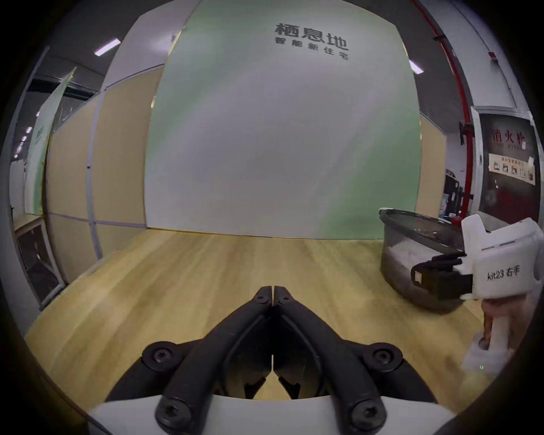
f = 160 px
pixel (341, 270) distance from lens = 14.4 inches.
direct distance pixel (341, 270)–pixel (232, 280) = 10.2 inches.
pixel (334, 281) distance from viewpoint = 12.8 inches.
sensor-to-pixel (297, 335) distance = 2.5 inches.
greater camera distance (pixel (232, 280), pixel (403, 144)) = Pixel (403, 144).
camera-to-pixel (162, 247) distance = 15.3 inches.
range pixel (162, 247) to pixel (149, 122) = 17.4 inches.
